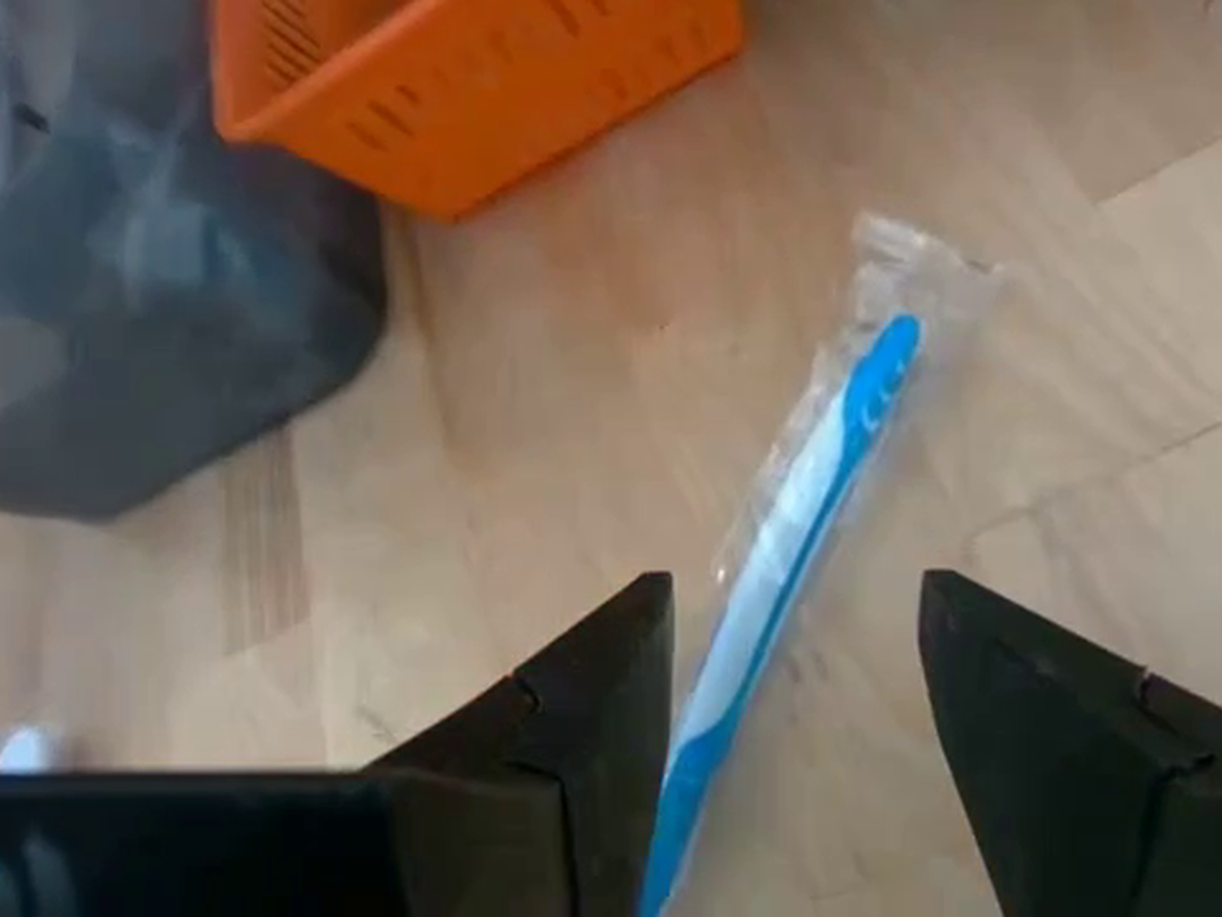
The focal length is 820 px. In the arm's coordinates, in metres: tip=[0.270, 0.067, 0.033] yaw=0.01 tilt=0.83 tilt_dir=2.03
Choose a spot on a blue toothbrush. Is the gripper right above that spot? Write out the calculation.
Blue toothbrush: pixel (793, 551)
Spot straight below the gripper: (868, 639)
Offset right in the image ≈ -0.011 m
Offset up in the image ≈ 0.014 m
Image right, in the arm's axes = (cos(yaw), sin(yaw)) = (cos(0.01), sin(0.01)) = (1.000, 0.010)
Image up, in the arm's axes = (-sin(yaw), cos(yaw)) = (-0.010, 1.000)
Move = offset right × image right + offset up × image up = -0.011 × (1.000, 0.010) + 0.014 × (-0.010, 1.000) = (-0.011, 0.014) m
Goal = tip + move = (0.270, 0.067) + (-0.011, 0.014) = (0.259, 0.081) m
Distance to move = √((-0.011)² + 0.014²) = 0.018 m
Lined up (within 0.02 m)? 0.018 < 0.02, so yes
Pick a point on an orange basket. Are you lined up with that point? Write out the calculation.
Orange basket: pixel (469, 75)
Spot straight below the gripper: (868, 639)
Offset right in the image ≈ -0.062 m
Offset up in the image ≈ 0.110 m
Image right, in the arm's axes = (cos(yaw), sin(yaw)) = (cos(0.01), sin(0.01)) = (1.000, 0.010)
Image up, in the arm's axes = (-sin(yaw), cos(yaw)) = (-0.010, 1.000)
Move = offset right × image right + offset up × image up = -0.062 × (1.000, 0.010) + 0.110 × (-0.010, 1.000) = (-0.063, 0.109) m
Goal = tip + move = (0.270, 0.067) + (-0.063, 0.109) = (0.207, 0.176) m
Distance to move = √((-0.063)² + 0.109²) = 0.126 m
Lined up (within 0.02 m)? 0.126 ≥ 0.02, so no
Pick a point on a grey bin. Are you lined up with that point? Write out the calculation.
Grey bin: pixel (72, 281)
Spot straight below the gripper: (868, 639)
Offset right in the image ≈ -0.125 m
Offset up in the image ≈ 0.063 m
Image right, in the arm's axes = (cos(yaw), sin(yaw)) = (cos(0.01), sin(0.01)) = (1.000, 0.010)
Image up, in the arm's axes = (-sin(yaw), cos(yaw)) = (-0.010, 1.000)
Move = offset right × image right + offset up × image up = -0.125 × (1.000, 0.010) + 0.063 × (-0.010, 1.000) = (-0.126, 0.062) m
Goal = tip + move = (0.270, 0.067) + (-0.126, 0.062) = (0.144, 0.129) m
Distance to move = √((-0.126)² + 0.062²) = 0.140 m
Lined up (within 0.02 m)? 0.140 ≥ 0.02, so no
